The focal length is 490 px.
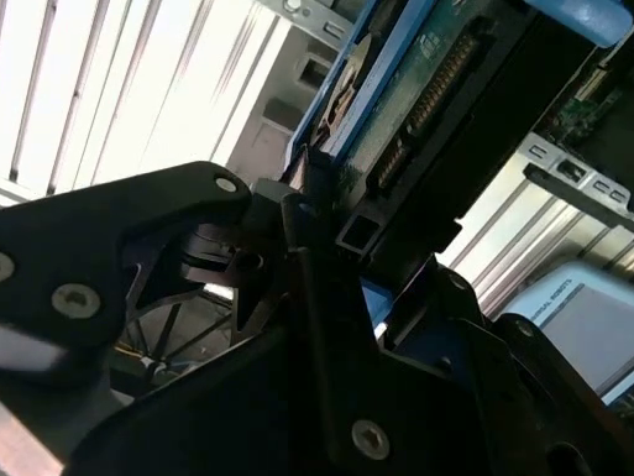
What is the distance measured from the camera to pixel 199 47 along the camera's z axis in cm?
44.6

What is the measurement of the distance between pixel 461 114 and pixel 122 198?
0.069 metres

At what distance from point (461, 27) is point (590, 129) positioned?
1.397 ft

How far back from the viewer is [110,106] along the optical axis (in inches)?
18.94

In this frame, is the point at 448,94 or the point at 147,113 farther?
the point at 147,113

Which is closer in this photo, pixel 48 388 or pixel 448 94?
pixel 48 388

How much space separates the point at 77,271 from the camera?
0.073m

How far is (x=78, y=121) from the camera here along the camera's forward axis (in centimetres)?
49.2

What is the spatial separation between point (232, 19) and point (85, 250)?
40.7 cm

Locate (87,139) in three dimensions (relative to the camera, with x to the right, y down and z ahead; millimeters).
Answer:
(-235, -101, 502)

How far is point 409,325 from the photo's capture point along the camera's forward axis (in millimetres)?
120

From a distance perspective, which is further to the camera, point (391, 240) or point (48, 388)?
point (391, 240)

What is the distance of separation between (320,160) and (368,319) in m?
0.071

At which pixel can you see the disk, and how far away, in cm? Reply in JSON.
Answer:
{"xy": [451, 73], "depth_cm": 10.0}

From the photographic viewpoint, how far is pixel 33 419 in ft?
0.202

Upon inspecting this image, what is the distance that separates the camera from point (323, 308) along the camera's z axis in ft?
0.273

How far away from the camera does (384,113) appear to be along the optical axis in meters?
0.125

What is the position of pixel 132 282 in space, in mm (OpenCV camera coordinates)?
(-35, 8, 93)
